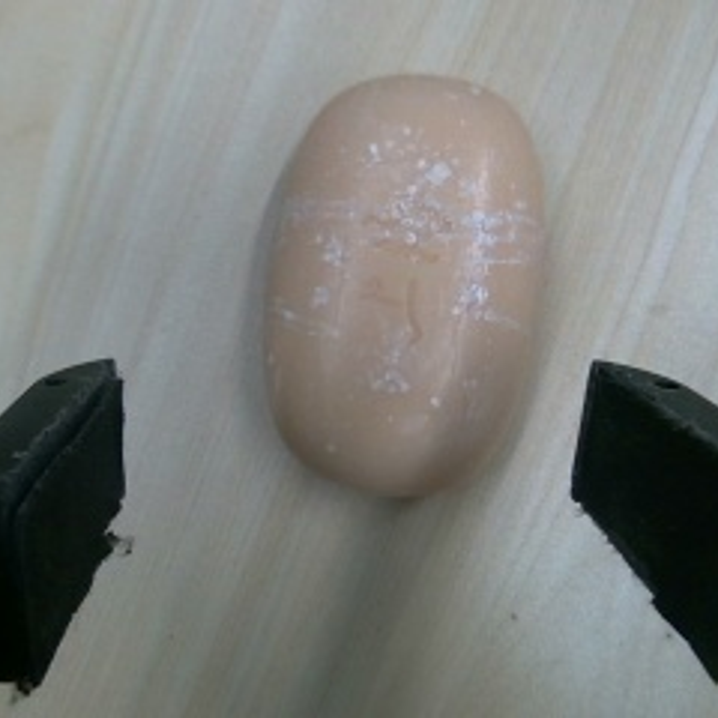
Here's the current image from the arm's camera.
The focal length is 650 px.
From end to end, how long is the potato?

Roughly 9.0 centimeters.

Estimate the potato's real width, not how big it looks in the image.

Roughly 5.8 centimeters.

